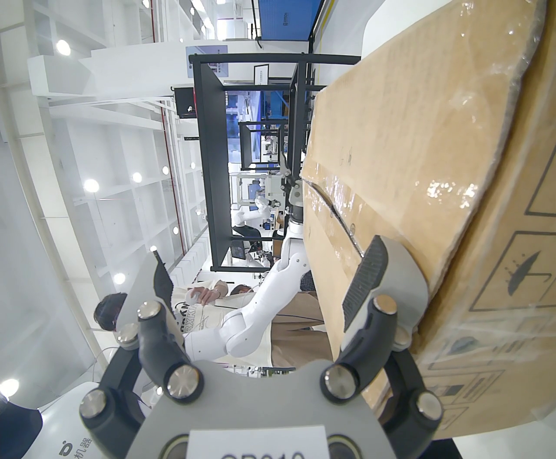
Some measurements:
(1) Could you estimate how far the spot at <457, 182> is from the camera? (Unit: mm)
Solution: 68 millimetres
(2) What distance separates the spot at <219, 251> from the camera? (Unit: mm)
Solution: 862 millimetres
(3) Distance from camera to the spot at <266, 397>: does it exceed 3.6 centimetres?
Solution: yep
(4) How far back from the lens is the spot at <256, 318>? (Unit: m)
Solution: 0.552 metres
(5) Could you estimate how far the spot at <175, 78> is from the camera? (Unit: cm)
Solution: 282.6 centimetres
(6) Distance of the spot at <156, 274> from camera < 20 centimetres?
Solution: yep
